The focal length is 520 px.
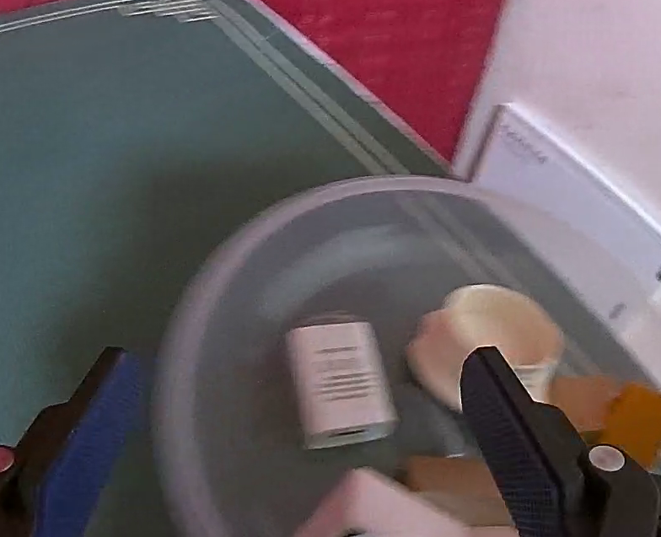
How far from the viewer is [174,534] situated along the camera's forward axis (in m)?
0.157

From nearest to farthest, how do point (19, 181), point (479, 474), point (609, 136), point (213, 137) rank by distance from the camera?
point (479, 474) < point (19, 181) < point (213, 137) < point (609, 136)

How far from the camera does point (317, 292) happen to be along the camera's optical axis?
224 mm

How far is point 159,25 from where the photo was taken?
14.75 inches

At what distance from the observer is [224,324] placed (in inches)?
7.32

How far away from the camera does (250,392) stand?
0.191 m

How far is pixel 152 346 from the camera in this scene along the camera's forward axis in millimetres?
203

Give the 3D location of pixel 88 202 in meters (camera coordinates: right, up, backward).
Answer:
(-0.124, 0.032, -0.243)

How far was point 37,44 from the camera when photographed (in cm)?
32.9

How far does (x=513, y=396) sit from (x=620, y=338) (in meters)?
0.180

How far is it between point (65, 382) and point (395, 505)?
0.131m

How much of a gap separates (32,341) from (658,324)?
28.2 centimetres

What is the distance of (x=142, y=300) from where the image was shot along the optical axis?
0.215m

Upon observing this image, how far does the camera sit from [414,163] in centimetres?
31.6

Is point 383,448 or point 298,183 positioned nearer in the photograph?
point 383,448

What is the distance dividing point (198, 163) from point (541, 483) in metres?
0.247

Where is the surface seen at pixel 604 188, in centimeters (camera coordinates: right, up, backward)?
(43.7, 11.7, -73.8)

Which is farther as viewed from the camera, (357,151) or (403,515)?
(357,151)

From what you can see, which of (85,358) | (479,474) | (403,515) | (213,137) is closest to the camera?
(403,515)

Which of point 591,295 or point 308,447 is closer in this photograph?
point 308,447

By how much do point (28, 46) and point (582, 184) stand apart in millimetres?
786

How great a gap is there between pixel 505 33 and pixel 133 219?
0.768 metres

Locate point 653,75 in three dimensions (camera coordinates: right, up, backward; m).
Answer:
(0.475, 0.264, -0.610)
